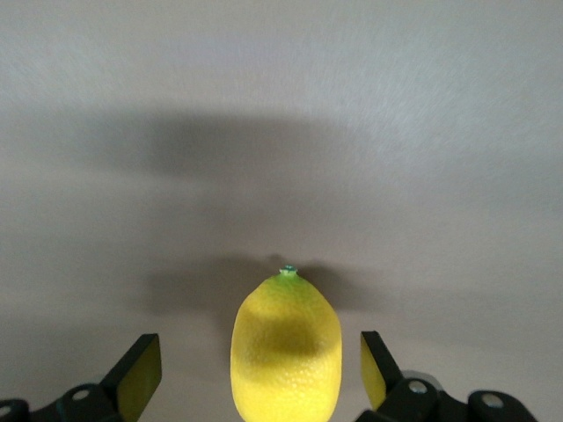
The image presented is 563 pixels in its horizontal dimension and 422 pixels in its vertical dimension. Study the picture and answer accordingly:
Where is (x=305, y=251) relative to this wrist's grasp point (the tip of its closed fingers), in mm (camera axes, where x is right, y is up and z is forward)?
(24, 37, 35)

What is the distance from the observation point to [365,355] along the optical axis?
139mm

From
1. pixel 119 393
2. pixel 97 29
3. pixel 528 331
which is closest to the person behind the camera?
pixel 119 393

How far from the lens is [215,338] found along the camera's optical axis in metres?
0.22

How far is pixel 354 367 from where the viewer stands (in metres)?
0.22

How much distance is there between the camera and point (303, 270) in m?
0.20

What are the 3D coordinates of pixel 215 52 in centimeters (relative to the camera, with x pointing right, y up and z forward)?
(-3.6, 8.3, 17.5)

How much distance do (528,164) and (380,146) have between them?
0.259ft

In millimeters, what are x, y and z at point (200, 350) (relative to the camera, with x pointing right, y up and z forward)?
(-54, -90, 220)

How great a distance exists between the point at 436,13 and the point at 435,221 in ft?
0.35

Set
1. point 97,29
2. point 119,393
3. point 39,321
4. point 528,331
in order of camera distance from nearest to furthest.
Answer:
point 119,393 < point 97,29 < point 528,331 < point 39,321

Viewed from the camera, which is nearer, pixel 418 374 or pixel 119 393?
pixel 119 393

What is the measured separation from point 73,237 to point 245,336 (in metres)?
0.13

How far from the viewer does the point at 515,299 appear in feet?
0.65

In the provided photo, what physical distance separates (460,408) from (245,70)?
169 mm

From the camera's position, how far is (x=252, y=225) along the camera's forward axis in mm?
197

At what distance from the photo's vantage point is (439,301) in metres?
0.20

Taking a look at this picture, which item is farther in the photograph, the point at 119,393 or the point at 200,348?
the point at 200,348

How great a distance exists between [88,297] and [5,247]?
59 millimetres

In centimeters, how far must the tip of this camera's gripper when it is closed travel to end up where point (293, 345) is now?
2.0

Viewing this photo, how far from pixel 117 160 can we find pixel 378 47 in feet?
0.51

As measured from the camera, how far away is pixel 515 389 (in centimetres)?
21.3

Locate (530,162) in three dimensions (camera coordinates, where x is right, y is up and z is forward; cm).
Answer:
(13.1, 2.7, 17.9)

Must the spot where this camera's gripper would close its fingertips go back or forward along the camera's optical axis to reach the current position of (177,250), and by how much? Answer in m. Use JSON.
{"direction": "forward", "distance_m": 0.040}

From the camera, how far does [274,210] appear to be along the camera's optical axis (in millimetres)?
194

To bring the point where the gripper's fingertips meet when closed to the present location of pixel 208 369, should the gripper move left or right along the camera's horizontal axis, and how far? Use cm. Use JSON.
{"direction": "left", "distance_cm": 3.9}
